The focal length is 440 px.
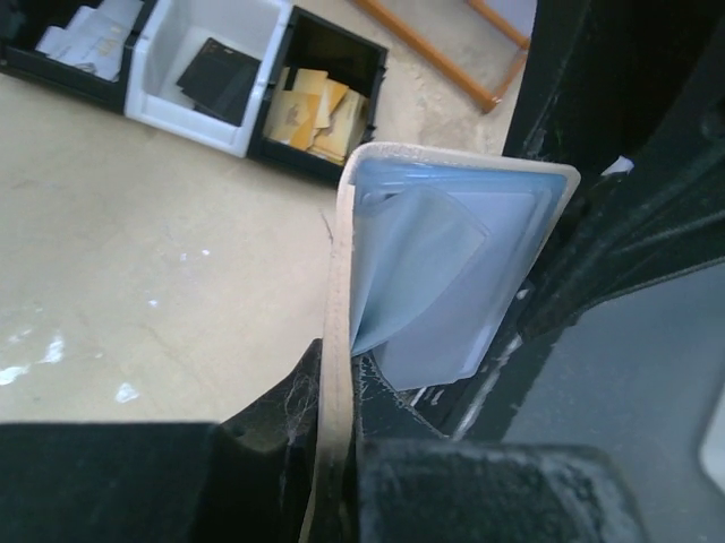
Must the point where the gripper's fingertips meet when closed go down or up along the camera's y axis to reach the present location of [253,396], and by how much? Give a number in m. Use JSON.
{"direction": "down", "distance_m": 0.093}

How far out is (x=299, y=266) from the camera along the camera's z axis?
487mm

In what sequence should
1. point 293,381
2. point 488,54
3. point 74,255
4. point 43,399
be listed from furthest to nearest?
point 488,54 → point 74,255 → point 43,399 → point 293,381

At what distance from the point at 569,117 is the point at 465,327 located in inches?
3.11

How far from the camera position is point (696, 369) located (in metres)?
0.663

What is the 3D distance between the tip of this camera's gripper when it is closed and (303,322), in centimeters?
32.8

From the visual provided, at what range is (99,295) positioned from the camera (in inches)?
15.95

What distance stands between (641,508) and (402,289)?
1.978ft

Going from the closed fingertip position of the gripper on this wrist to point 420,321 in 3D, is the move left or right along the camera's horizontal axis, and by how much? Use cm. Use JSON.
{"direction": "right", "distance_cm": 2.6}

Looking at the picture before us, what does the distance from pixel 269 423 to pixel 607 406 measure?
2.030 feet

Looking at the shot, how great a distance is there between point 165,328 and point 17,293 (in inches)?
4.94

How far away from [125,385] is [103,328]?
0.183 feet

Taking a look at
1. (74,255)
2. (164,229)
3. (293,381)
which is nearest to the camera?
(293,381)

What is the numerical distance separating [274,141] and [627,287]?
0.407 m

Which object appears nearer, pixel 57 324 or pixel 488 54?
pixel 57 324

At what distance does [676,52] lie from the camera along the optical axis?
12.7cm

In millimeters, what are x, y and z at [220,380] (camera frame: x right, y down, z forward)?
(-142, 101, 422)

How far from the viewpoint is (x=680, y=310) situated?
27.21 inches

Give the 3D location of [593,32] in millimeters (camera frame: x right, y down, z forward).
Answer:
(64, -69, 124)

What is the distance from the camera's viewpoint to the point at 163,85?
482 millimetres

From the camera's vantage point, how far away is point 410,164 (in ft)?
0.388

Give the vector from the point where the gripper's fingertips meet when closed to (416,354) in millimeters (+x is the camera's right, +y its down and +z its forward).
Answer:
(26, 4, 14)

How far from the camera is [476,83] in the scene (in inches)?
25.75

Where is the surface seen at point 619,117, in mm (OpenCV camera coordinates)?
(88, -56, 153)

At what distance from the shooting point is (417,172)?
120 mm

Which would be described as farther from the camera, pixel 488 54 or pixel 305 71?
pixel 488 54

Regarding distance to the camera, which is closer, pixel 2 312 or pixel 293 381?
pixel 293 381
